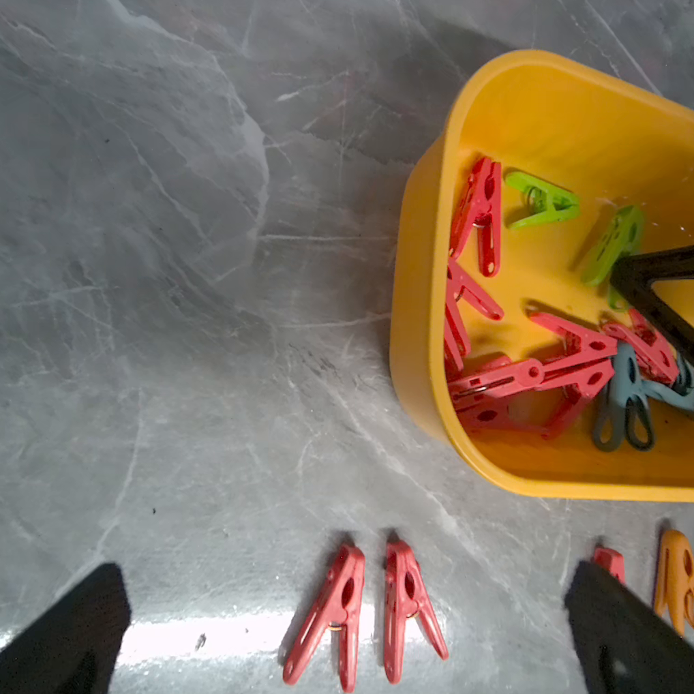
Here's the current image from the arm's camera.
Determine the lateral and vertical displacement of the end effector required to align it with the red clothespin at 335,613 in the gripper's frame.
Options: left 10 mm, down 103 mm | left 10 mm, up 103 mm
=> left 10 mm, down 103 mm
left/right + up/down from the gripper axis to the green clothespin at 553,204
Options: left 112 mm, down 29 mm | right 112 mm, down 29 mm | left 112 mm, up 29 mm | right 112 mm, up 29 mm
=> right 112 mm, up 29 mm
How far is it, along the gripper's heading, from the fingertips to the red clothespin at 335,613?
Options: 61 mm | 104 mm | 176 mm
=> 61 mm
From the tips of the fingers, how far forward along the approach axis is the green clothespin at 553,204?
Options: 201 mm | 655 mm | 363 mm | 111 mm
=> 201 mm
